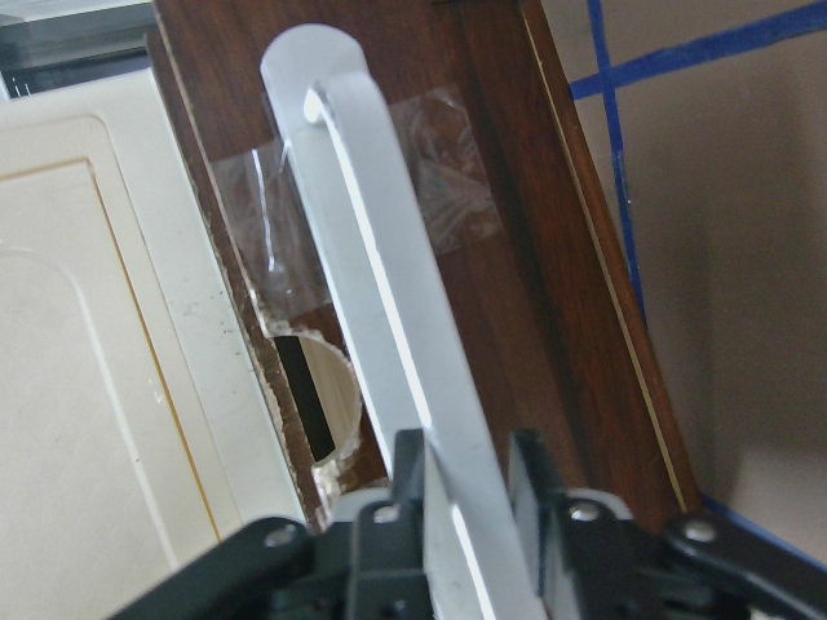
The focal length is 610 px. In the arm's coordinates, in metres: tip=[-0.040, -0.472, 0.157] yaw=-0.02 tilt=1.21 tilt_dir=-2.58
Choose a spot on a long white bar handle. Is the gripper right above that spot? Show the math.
Long white bar handle: pixel (368, 311)
Spot straight below the gripper: right of the image
Offset right in the image ≈ -0.042 m
Offset up in the image ≈ 0.020 m
Image right, in the arm's axes = (cos(yaw), sin(yaw)) = (cos(-0.02), sin(-0.02)) = (1.000, -0.020)
Image up, in the arm's axes = (-sin(yaw), cos(yaw)) = (0.020, 1.000)
Move = offset right * image right + offset up * image up = -0.042 * (1.000, -0.020) + 0.020 * (0.020, 1.000) = (-0.042, 0.021) m
Goal = tip + move = (-0.040, -0.472) + (-0.042, 0.021) = (-0.082, -0.451) m
Length of the move = sqrt((-0.042)^2 + 0.021^2) = 0.047 m
Lined up (within 0.02 m)? 0.047 >= 0.02, so no
